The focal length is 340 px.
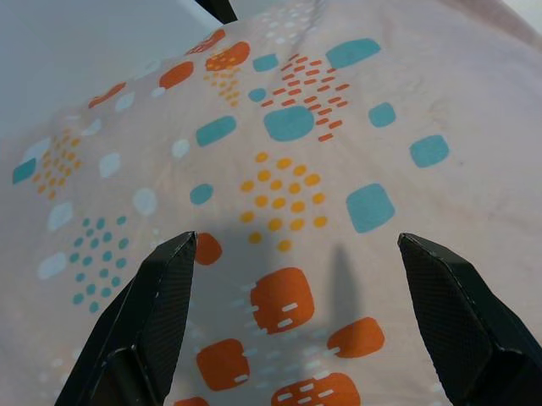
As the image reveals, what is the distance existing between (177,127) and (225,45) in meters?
0.082

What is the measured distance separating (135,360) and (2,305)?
0.240 m

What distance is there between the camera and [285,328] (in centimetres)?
19.2

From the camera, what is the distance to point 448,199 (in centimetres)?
18.9

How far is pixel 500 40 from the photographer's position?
216 millimetres

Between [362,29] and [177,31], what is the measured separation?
0.801 feet

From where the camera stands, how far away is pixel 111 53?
0.401m

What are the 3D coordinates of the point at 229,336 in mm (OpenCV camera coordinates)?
(-25, 80, 197)

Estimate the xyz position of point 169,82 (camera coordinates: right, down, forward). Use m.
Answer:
(-0.080, -0.089, 0.268)

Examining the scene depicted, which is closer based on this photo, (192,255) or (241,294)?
(192,255)

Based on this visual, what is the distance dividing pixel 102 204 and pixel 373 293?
186mm

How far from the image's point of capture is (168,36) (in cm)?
39.7

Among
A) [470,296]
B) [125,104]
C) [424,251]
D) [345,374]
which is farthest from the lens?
[125,104]

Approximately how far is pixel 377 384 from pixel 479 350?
0.438 feet

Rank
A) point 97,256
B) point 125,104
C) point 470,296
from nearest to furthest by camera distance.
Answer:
point 470,296
point 97,256
point 125,104

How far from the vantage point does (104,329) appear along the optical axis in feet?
0.229

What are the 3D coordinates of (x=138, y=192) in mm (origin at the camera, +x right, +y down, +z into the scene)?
(-90, -3, 232)

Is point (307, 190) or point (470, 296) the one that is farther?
point (307, 190)

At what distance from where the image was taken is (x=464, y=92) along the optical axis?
203 mm

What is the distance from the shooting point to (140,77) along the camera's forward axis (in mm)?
292

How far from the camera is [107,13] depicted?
0.377 m

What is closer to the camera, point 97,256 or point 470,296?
point 470,296

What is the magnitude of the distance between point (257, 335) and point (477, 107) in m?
0.181
